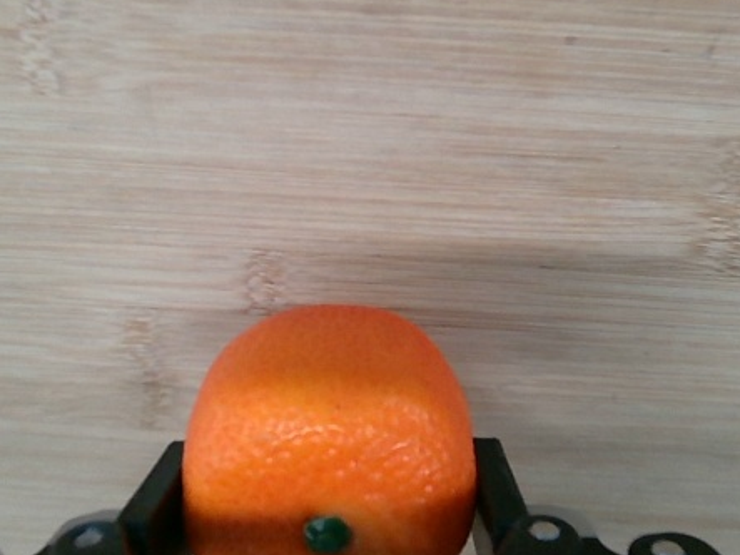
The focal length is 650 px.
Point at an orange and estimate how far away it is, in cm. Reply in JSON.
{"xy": [329, 468], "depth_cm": 11.9}
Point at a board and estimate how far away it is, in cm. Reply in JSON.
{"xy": [627, 193], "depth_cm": 16.9}
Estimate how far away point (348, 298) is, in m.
0.178
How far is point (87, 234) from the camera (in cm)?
17.6
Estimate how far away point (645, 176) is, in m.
0.168
